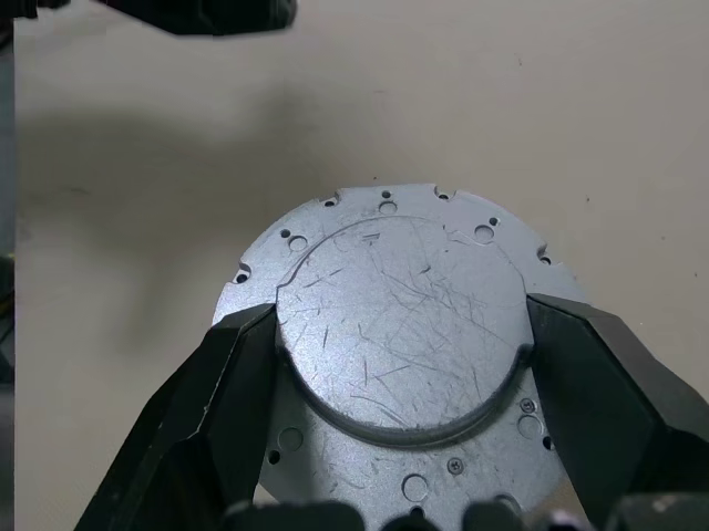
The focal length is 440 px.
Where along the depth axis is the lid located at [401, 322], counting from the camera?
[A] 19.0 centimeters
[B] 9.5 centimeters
B

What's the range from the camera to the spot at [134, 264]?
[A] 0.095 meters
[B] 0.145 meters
B

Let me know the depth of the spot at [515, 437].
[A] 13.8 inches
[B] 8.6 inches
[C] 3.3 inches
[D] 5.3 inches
C

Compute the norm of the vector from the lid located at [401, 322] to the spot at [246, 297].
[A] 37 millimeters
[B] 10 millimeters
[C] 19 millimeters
A

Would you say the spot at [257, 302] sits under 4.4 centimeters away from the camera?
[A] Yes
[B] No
B

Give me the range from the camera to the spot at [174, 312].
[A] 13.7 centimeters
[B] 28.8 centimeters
A

